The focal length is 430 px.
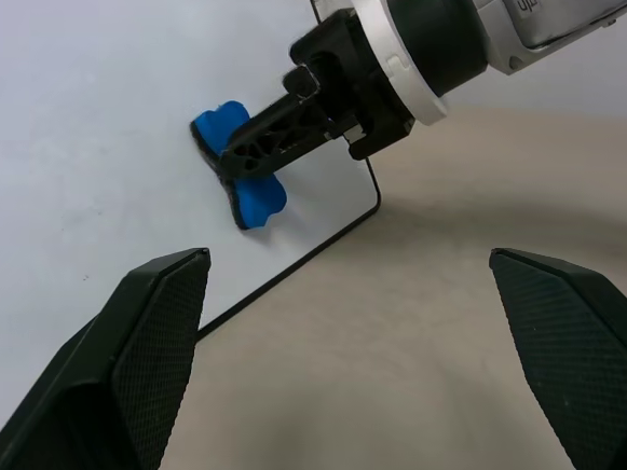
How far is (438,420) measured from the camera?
0.160m

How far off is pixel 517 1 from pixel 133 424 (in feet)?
0.559

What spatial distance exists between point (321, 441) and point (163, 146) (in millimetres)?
150

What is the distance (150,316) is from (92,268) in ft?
0.416

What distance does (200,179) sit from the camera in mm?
216

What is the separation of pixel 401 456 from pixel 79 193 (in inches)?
6.41

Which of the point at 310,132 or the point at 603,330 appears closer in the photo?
the point at 603,330

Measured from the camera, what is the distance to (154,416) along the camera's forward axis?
7.1 cm

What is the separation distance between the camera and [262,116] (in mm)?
198

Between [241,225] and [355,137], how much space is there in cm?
7.7

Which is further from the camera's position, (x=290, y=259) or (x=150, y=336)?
(x=290, y=259)

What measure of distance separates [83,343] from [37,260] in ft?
0.405

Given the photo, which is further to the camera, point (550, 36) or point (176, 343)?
point (550, 36)

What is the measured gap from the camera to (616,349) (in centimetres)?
6.4

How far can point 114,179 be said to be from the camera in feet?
0.617

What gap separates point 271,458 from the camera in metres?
0.147

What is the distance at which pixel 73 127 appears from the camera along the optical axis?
0.179 m

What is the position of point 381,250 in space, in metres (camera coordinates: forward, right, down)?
(0.278, 0.044, 0.010)

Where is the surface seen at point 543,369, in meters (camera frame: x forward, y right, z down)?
(0.083, 0.045, 0.026)

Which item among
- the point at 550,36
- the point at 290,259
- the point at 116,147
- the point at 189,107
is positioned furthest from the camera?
the point at 290,259

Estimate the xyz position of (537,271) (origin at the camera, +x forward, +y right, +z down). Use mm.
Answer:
(84, 44, 7)

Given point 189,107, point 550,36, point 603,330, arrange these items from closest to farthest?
point 603,330 < point 550,36 < point 189,107

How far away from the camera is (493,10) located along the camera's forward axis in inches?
6.01
